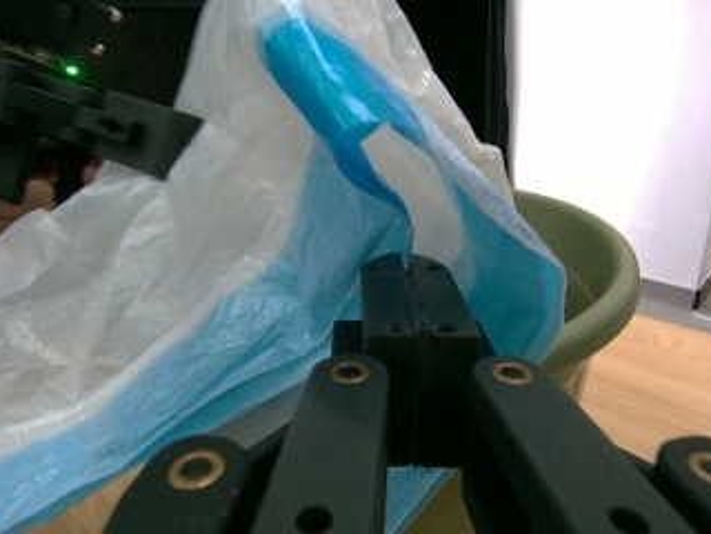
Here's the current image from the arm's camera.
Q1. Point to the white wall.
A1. column 623, row 123

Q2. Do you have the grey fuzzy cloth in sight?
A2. No.

